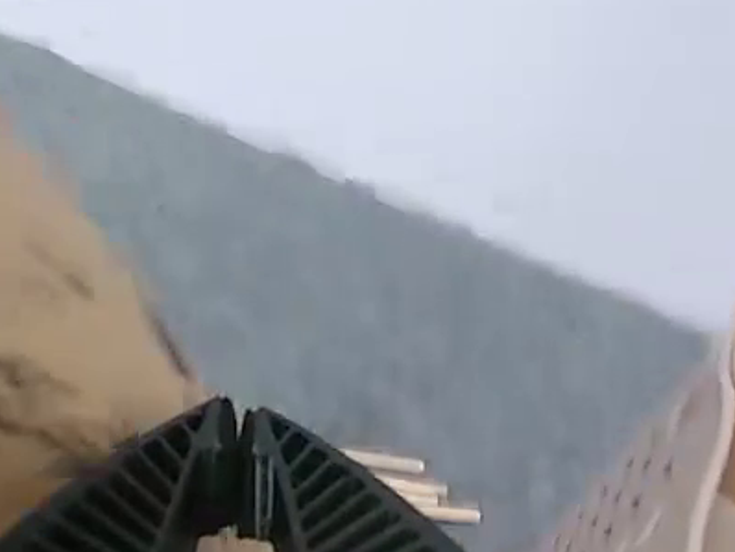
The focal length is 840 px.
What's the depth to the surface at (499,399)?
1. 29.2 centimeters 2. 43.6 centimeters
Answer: 2. 43.6 centimeters
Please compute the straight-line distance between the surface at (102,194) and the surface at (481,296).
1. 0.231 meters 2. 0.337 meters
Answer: 1. 0.231 meters
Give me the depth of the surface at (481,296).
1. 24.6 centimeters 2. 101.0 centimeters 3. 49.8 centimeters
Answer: 3. 49.8 centimeters
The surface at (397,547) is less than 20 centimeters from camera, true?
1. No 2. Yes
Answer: 2. Yes
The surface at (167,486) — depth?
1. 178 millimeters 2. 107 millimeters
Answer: 2. 107 millimeters
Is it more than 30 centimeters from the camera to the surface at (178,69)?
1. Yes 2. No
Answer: 1. Yes
